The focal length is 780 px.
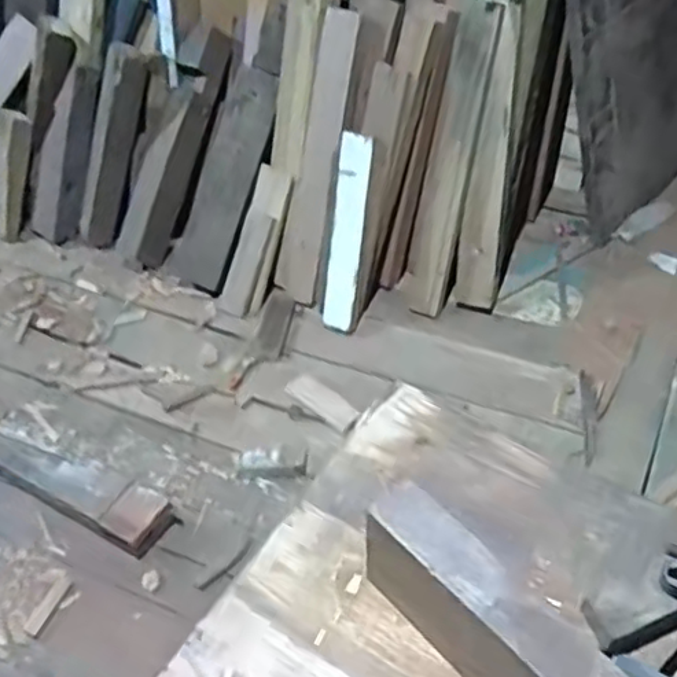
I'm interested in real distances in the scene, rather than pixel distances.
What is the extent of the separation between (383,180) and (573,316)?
609 millimetres

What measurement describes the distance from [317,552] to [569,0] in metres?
1.571

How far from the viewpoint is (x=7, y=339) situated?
210.1cm

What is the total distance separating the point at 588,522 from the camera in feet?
2.200

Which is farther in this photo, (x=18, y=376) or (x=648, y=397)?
(x=18, y=376)

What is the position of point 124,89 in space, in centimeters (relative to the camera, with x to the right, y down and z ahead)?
(-56.2, -65.3, 210.9)

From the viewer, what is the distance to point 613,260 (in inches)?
82.02

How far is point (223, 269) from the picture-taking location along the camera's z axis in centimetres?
214.8

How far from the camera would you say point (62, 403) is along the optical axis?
195.4 cm

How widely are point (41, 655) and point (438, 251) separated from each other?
50.96 inches

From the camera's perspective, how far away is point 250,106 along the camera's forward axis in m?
2.032

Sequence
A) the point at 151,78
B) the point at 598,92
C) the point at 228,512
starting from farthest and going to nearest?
1. the point at 151,78
2. the point at 598,92
3. the point at 228,512

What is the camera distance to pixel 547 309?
203.8cm

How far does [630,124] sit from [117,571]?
1696 mm

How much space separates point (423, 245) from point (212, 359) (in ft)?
2.052

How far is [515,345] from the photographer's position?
204.6 cm

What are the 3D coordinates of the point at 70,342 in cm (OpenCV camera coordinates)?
(-69.9, 1.2, 207.9)

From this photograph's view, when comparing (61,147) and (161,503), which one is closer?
(161,503)

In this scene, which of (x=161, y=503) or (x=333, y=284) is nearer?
(x=161, y=503)

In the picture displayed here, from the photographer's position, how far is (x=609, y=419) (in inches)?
68.61

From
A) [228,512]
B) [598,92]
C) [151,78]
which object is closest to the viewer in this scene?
[228,512]

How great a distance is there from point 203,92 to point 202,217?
337 mm

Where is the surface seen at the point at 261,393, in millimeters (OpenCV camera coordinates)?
(-186, 134, 1898)
